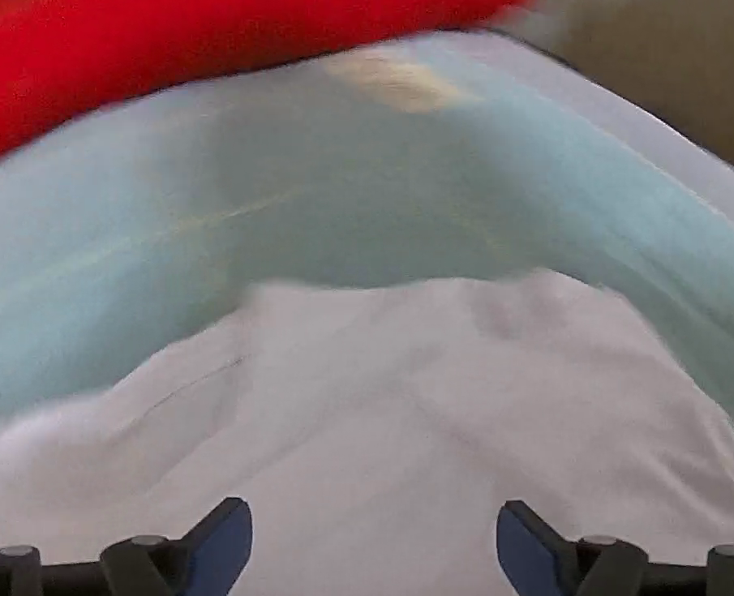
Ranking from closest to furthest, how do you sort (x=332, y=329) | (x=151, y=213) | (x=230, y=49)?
(x=332, y=329)
(x=151, y=213)
(x=230, y=49)

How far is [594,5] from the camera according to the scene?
1.43 meters

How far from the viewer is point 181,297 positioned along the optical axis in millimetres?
307

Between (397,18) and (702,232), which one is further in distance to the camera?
(397,18)

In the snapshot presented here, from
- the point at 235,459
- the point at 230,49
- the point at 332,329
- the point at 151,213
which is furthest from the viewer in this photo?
the point at 230,49

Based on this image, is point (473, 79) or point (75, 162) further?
point (473, 79)

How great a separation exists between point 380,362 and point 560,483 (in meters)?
0.09

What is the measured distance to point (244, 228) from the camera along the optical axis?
35.0 cm

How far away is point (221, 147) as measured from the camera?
421 millimetres

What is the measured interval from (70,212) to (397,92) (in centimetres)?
28.2

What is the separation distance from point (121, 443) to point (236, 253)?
136 mm

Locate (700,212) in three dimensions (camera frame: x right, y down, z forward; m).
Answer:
(0.245, -0.070, 0.399)

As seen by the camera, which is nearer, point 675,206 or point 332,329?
point 332,329

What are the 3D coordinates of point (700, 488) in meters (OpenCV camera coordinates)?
(0.144, 0.078, 0.223)

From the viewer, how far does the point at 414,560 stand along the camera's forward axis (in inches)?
7.84

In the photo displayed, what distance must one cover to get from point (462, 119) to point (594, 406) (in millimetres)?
288

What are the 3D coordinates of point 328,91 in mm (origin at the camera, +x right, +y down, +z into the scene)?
(-33, -177, 496)

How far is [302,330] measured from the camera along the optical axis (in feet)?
0.91

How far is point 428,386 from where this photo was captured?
25.8 centimetres

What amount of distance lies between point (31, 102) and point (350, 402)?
1.207ft

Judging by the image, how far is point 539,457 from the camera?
0.23 metres

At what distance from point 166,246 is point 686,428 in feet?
0.96

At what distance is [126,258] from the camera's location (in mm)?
331
